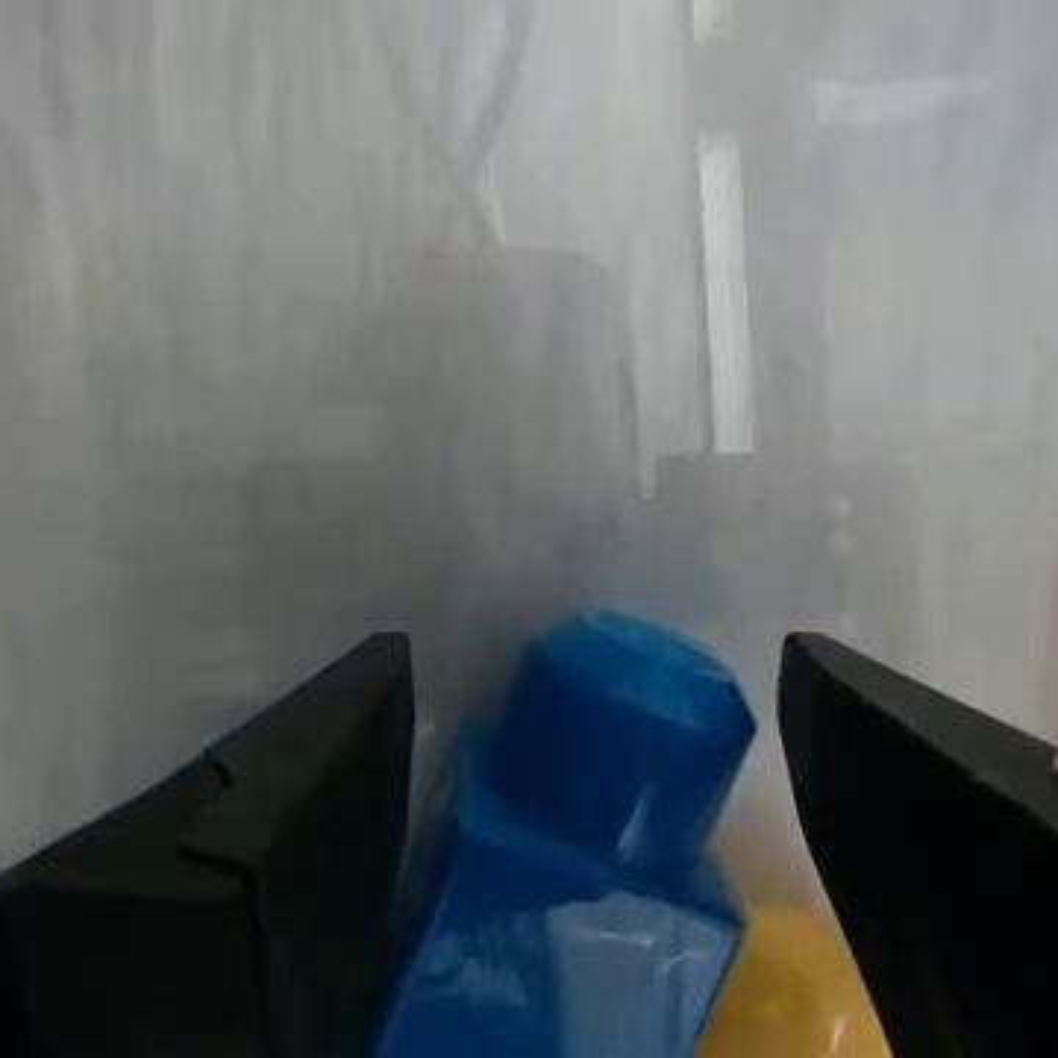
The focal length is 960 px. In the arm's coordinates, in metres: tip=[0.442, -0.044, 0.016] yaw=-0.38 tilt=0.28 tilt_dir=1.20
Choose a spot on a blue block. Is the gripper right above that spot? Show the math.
Blue block: pixel (601, 780)
Where the gripper would land: (595, 683)
Error right in the image ≈ 0.000 m
Error up in the image ≈ -0.008 m
Image right, in the arm's axes = (cos(yaw), sin(yaw)) = (cos(-0.38), sin(-0.38)) = (0.929, -0.371)
Image up, in the arm's axes = (-sin(yaw), cos(yaw)) = (0.371, 0.929)
Move = error right × image right + error up × image up = 0.000 × (0.929, -0.371) + (-0.008) × (0.371, 0.929) = (-0.003, -0.007) m
New position = tip + move = (0.442, -0.044) + (-0.003, -0.007) = (0.439, -0.051) m
Length of the move = √((-0.003)² + (-0.007)²) = 0.008 m
Lined up (within 0.02 m)? 0.008 < 0.02, so yes
